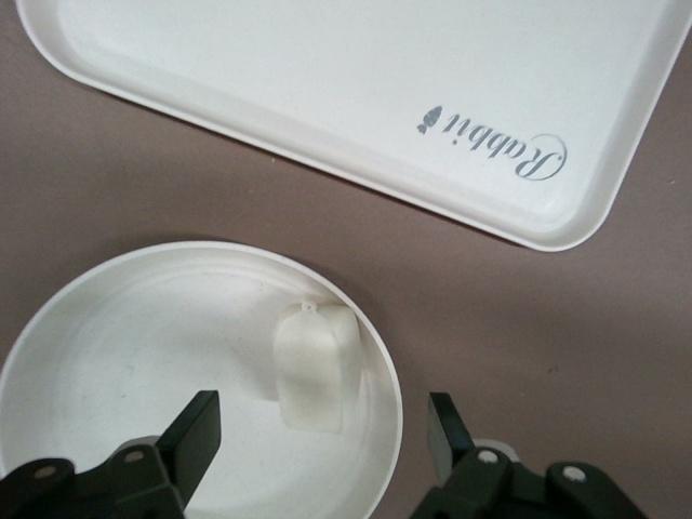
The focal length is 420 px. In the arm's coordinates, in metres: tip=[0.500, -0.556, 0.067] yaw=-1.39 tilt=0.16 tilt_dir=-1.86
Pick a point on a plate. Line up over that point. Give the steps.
Plate: pixel (130, 357)
Going straight down, the gripper lands at: (317, 384)
Gap right in the image ~ -0.095 m
Gap up in the image ~ 0.006 m
Image right, in the arm's axes = (cos(yaw), sin(yaw)) = (cos(-1.39), sin(-1.39)) = (0.180, -0.984)
Image up, in the arm's axes = (-sin(yaw), cos(yaw)) = (0.984, 0.180)
Move = gap right * image right + gap up * image up = -0.095 * (0.180, -0.984) + 0.006 * (0.984, 0.180) = (-0.011, 0.095) m
Target = tip + move = (0.500, -0.556) + (-0.011, 0.095) = (0.489, -0.461) m
Length of the move = sqrt((-0.011)**2 + 0.095**2) = 0.096 m
Lined up already (within 0.02 m)? 0.096 >= 0.02, so no
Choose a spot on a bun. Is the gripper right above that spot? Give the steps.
Bun: pixel (317, 366)
Going straight down, the gripper lands at: (317, 384)
Gap right in the image ~ 0.001 m
Gap up in the image ~ 0.009 m
Image right, in the arm's axes = (cos(yaw), sin(yaw)) = (cos(-1.39), sin(-1.39)) = (0.180, -0.984)
Image up, in the arm's axes = (-sin(yaw), cos(yaw)) = (0.984, 0.180)
Move = gap right * image right + gap up * image up = 0.001 * (0.180, -0.984) + 0.009 * (0.984, 0.180) = (0.009, 0.001) m
Target = tip + move = (0.500, -0.556) + (0.009, 0.001) = (0.509, -0.555) m
Length of the move = sqrt(0.009**2 + 0.001**2) = 0.009 m
Lined up (within 0.02 m)? 0.009 < 0.02, so yes
